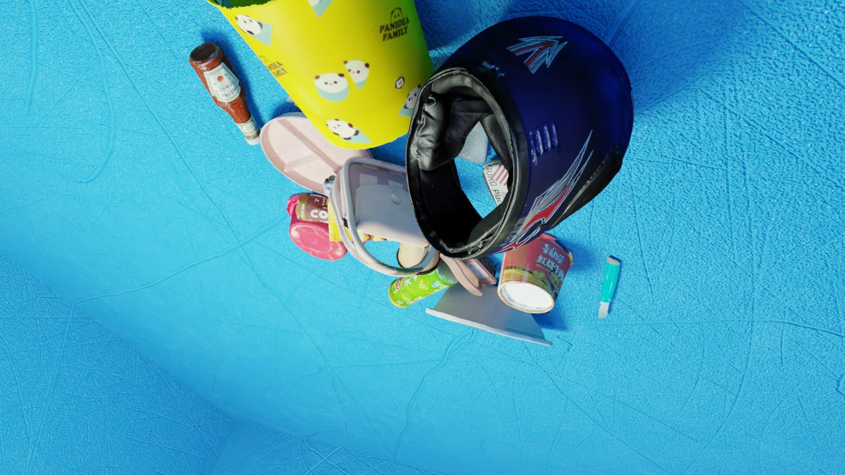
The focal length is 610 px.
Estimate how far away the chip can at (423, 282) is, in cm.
135.3
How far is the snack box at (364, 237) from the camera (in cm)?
118.5
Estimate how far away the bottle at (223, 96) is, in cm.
106.3
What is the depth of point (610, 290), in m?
1.191
